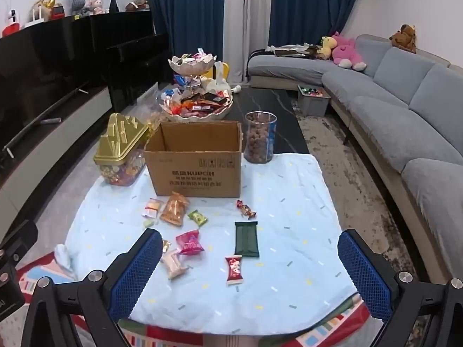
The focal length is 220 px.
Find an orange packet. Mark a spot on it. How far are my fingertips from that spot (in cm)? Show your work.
Where the fingertips would meet: pixel (252, 225), depth ≈ 12.9 cm
Orange packet: pixel (174, 208), depth ≈ 48.8 cm
Forward = object depth - fingertip depth = 48.8 - 12.9 = 35.9 cm
Right of the fingertips ≈ -18.2 cm
Down from the fingertips ≈ 6.4 cm
Total distance = √(forward² + right² + down²) = √(35.9² + (-18.2)² + 6.4²) = 40.8 cm
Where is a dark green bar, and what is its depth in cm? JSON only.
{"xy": [246, 238], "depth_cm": 46.1}
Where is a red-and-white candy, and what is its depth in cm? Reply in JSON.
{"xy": [234, 270], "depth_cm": 39.0}
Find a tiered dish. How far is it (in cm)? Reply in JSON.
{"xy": [197, 103], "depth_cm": 74.7}
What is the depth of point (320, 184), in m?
0.616
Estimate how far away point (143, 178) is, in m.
0.606
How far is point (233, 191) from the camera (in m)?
0.549
